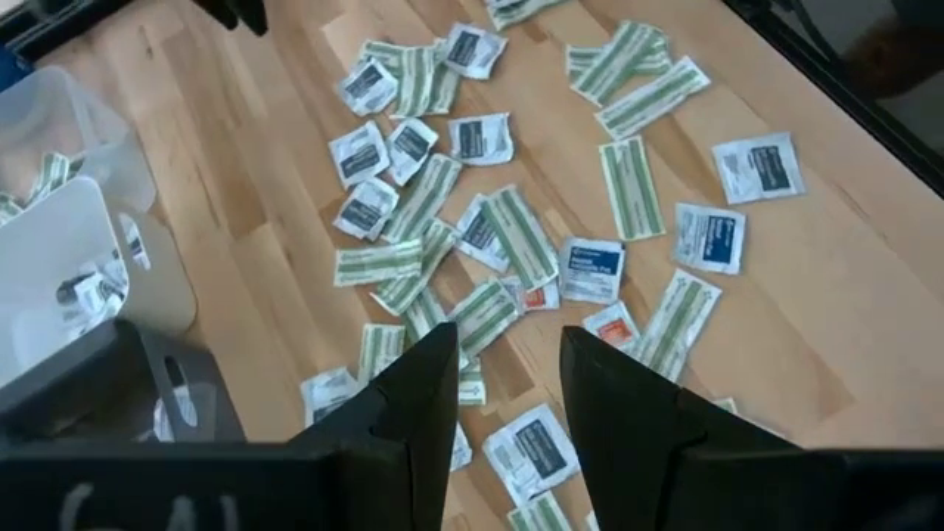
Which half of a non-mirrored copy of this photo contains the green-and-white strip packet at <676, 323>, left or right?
Right.

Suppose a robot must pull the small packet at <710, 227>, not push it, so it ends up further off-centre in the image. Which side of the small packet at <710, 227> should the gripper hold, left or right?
Right.

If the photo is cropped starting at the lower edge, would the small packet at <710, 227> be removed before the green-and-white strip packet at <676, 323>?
No.

